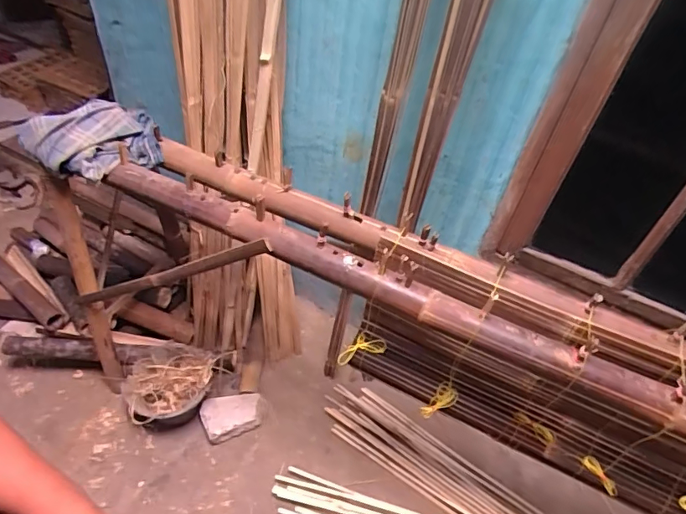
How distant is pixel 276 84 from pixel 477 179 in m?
0.563

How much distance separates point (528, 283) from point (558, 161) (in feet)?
1.248

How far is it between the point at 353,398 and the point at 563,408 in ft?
2.671

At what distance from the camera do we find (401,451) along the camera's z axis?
1528mm

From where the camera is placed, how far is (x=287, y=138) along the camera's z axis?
1.460m

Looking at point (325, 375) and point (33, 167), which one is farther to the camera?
point (33, 167)

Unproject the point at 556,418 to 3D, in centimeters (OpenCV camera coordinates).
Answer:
(43.2, 32.7, 97.5)

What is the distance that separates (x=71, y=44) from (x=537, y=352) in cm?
230.1

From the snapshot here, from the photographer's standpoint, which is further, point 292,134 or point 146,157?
point 292,134

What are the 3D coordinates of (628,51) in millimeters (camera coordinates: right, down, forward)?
(541, -390, 929)

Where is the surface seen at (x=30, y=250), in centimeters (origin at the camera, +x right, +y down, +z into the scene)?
(-115.4, -2.3, 173.4)

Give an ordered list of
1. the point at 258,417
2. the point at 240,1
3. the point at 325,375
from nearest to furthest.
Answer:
1. the point at 240,1
2. the point at 258,417
3. the point at 325,375

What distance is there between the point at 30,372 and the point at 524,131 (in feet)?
5.528

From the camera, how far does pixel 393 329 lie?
1.059 m

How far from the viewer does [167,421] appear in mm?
1505

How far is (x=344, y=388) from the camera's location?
5.558 feet

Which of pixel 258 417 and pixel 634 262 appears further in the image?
pixel 258 417

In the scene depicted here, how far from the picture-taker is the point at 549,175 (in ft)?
3.819

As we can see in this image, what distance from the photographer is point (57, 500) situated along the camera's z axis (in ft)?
1.449

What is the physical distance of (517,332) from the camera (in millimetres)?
827

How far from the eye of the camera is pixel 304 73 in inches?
51.65

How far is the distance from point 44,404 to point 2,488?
132.9 cm

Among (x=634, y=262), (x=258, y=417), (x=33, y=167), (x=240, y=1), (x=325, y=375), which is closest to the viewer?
(x=240, y=1)
